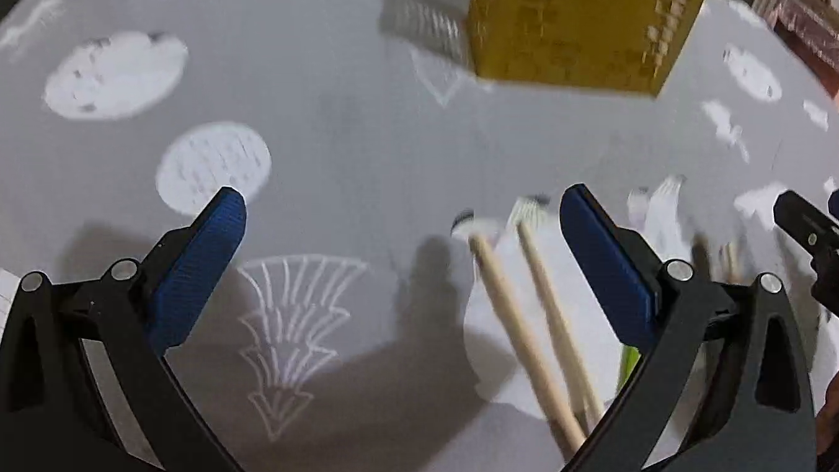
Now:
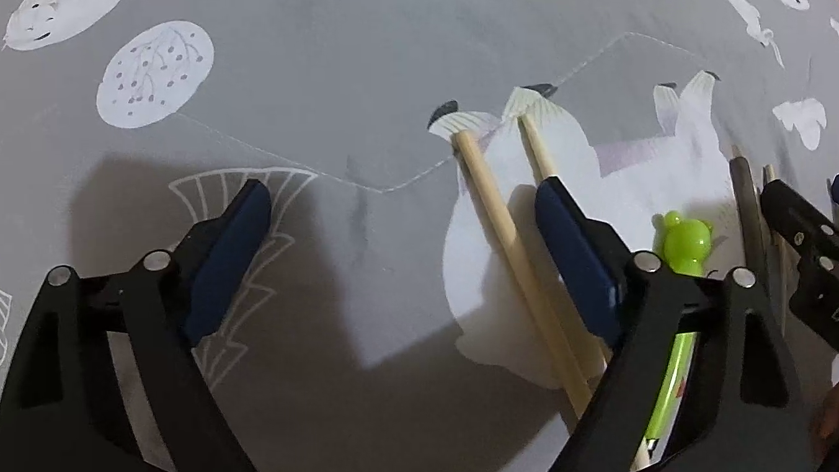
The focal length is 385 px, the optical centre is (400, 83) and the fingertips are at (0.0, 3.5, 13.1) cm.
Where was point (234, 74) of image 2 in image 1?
[290, 179]
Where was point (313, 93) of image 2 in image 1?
[358, 200]
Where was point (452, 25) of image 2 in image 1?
[468, 145]
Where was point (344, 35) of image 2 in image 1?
[381, 152]
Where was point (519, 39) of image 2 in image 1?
[521, 157]
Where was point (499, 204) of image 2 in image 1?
[505, 289]
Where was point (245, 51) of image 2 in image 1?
[294, 159]
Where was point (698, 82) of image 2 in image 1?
[667, 186]
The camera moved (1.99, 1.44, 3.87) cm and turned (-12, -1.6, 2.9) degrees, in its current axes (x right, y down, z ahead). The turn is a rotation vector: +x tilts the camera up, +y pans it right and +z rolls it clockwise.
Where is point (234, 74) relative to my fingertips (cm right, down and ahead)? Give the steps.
Same point in image 1: (290, 179)
Lens distortion: too large to triangulate
Depth by eye: about 14.3 cm
Right of the camera: about -6.6 cm
Down from the camera: about -0.4 cm
Offset = (right, down, depth) - fingertips = (-6.6, -0.4, 14.3) - (0.0, 3.5, 13.1) = (-6.6, -3.9, 1.2) cm
Would closing now pinch that exact spot? no
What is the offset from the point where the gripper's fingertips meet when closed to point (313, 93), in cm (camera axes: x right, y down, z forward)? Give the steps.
Same point in image 1: (358, 200)
Lens distortion: small
Corrected for the turn = (358, 200) rotated by (12, 1.6, -2.9) degrees = (374, 117)
Shift in x = 374 - 313 = 61 px
Pixels from centre = 374 - 400 = -26 px
Depth = (focal length * move right - pixels from centre * move ahead) / shift = (385 * 1.99 - (-26) * 3.87) / 61 = (766.15 - (-100.62)) / 61 = 866.77 / 61 = 14.2 cm
Right of the camera = (x - centre x) * depth / focal length = (313 - 400) * 14.2 / 385 = -3.2 cm
Down from the camera = (y - centre y) * depth / focal length = (93 - 83) * 14.2 / 385 = 0.4 cm
Offset = (right, down, depth) - fingertips = (-3.2, 0.4, 14.2) - (0.0, 3.5, 13.1) = (-3.2, -3.1, 1.1) cm
Would closing now pinch that exact spot? no
